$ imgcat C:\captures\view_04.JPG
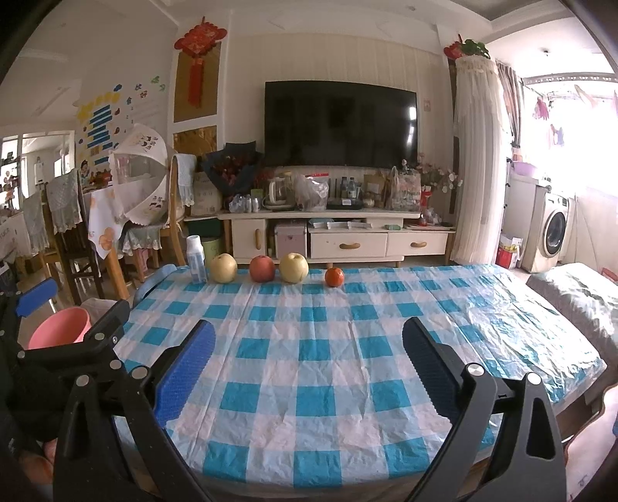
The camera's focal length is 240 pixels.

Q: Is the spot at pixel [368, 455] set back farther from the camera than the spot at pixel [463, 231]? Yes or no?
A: no
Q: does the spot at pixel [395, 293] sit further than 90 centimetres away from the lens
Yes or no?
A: no
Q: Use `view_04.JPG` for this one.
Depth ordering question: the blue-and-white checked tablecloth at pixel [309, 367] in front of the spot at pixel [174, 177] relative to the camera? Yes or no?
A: yes
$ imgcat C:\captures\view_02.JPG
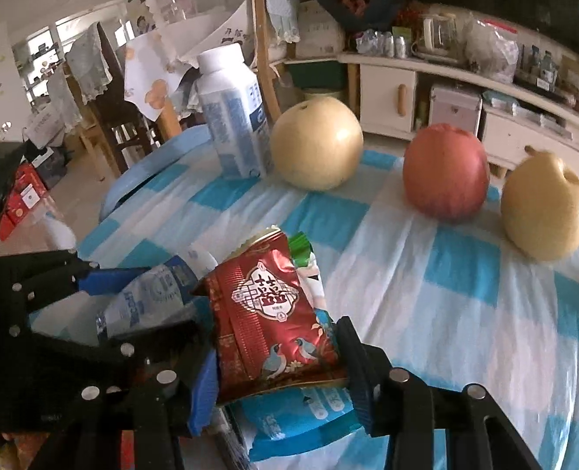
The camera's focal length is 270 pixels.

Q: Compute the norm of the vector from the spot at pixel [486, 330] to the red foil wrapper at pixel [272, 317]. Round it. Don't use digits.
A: thirteen centimetres
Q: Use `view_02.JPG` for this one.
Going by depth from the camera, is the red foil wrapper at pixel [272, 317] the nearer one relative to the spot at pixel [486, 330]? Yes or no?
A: yes
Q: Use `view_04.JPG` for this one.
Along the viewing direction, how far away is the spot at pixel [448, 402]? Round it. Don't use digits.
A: six centimetres
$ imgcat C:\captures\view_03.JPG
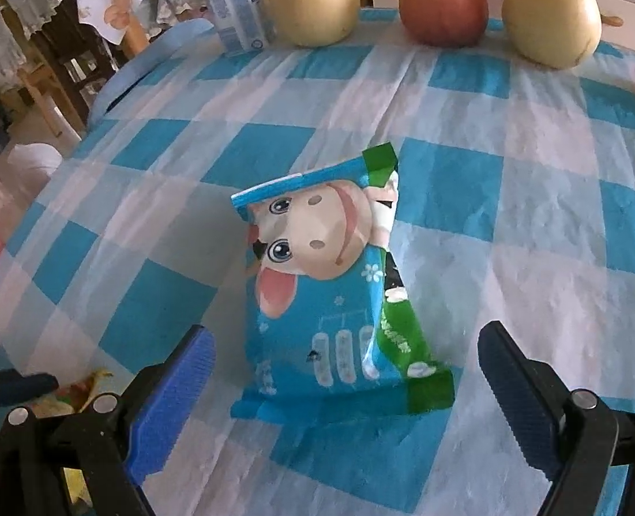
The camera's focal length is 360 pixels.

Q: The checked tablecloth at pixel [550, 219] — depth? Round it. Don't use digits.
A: fourteen centimetres
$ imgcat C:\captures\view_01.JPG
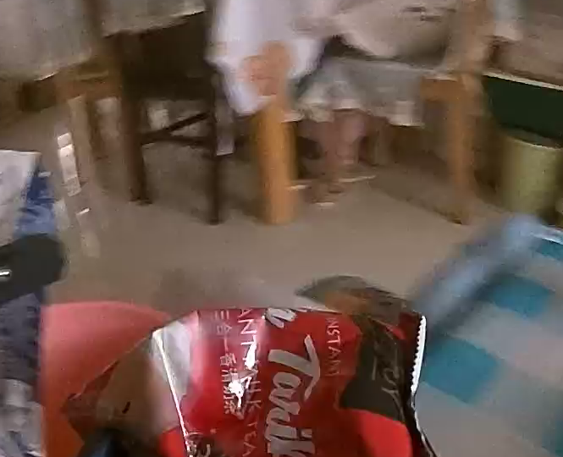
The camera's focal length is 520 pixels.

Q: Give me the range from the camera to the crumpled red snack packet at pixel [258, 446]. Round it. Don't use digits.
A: ten centimetres
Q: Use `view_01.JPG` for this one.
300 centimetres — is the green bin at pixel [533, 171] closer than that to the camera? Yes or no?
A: yes
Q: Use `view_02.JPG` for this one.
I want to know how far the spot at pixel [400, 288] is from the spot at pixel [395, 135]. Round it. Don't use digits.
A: one hundred thirteen centimetres
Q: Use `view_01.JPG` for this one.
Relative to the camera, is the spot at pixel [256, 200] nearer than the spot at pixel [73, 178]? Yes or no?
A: yes
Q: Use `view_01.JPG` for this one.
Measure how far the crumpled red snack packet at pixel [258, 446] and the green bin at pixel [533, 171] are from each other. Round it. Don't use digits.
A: one hundred forty-nine centimetres
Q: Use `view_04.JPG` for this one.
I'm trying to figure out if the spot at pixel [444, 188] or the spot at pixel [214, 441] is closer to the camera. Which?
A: the spot at pixel [214, 441]
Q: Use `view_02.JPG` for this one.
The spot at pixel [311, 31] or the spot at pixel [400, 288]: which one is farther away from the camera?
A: the spot at pixel [311, 31]
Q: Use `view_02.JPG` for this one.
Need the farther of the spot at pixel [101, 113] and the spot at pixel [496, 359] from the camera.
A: the spot at pixel [101, 113]
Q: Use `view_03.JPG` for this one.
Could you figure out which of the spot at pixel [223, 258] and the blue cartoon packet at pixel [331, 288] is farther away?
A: the spot at pixel [223, 258]
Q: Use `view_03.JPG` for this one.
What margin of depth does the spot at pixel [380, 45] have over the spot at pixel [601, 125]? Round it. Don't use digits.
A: nine centimetres
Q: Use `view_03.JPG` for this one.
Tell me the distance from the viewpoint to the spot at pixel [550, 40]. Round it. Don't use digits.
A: seventeen centimetres
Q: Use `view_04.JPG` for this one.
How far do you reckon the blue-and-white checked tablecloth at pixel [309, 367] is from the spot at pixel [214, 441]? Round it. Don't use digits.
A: twenty centimetres
